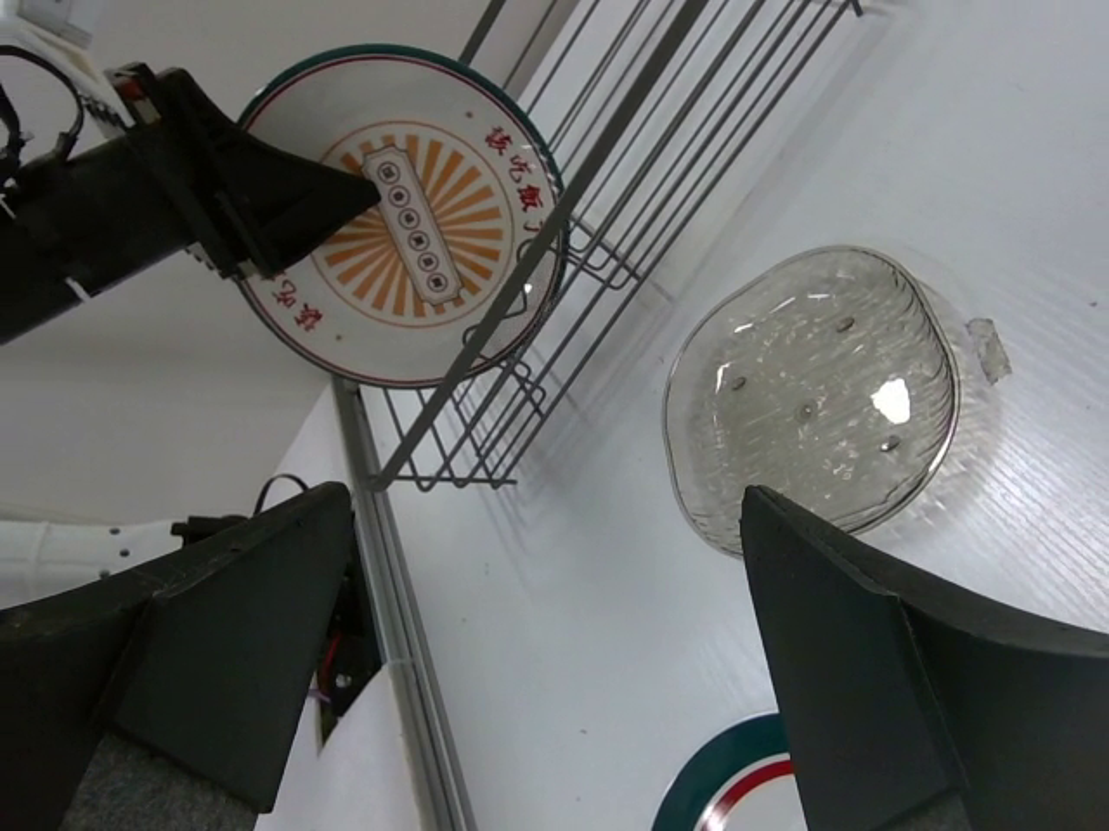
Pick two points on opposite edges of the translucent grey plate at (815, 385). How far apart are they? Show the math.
Actual span ≈ 14.6 cm
Edge pixels: (665, 422), (956, 368)
Apparent span = √((956 - 665)² + (422 - 368)²) = 296 px
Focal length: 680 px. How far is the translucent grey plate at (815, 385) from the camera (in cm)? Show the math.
Distance from the camera = focal length · actual span / apparent span = 680 · 14.6 / 296 = 33.5 cm
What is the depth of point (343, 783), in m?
0.52
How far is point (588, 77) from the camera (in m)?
0.58
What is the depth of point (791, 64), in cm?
40.6
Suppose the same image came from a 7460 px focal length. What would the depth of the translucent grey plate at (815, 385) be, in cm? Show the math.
Distance from the camera = focal length · actual span / apparent span = 7460 · 14.6 / 296 = 368.0 cm
